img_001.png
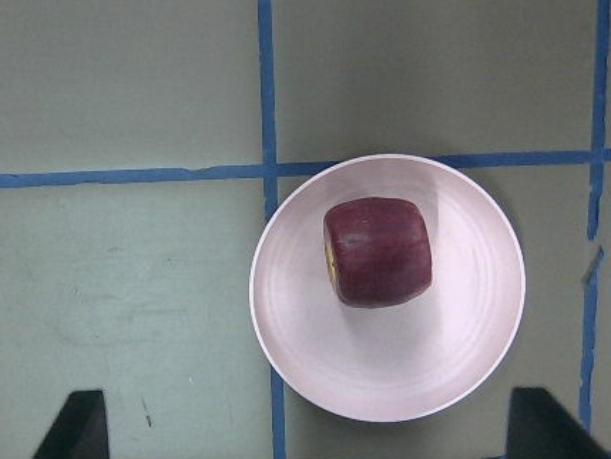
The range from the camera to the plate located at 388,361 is 19.8 inches.
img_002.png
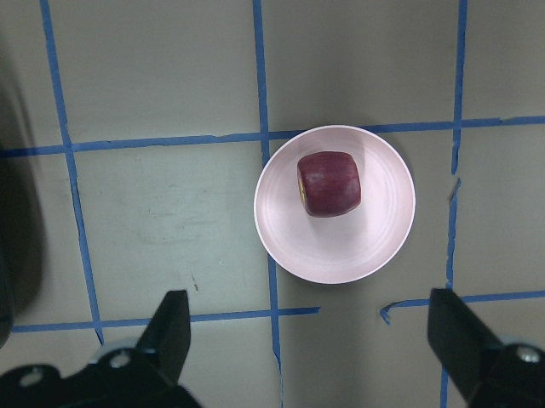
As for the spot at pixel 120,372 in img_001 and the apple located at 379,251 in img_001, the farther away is the spot at pixel 120,372 in img_001.
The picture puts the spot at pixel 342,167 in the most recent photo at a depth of 16.8 inches.
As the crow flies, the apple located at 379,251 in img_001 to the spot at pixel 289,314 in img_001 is 4.3 inches.
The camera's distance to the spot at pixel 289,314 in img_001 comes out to 19.2 inches.
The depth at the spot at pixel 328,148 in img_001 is 18.7 inches.
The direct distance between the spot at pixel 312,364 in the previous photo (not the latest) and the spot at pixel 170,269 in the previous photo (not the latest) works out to 5.0 inches.
